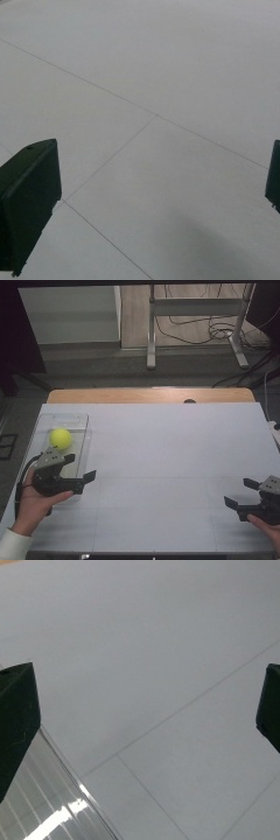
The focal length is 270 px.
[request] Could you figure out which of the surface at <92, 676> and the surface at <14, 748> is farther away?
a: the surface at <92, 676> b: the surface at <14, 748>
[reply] a
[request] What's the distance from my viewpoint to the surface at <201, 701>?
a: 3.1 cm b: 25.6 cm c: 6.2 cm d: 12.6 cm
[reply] b
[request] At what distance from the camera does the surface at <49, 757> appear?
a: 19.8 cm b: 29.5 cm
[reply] a
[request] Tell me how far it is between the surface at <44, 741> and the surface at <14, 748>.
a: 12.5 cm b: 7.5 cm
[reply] a
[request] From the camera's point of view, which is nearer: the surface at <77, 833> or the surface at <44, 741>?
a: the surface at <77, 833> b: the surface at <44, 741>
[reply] a
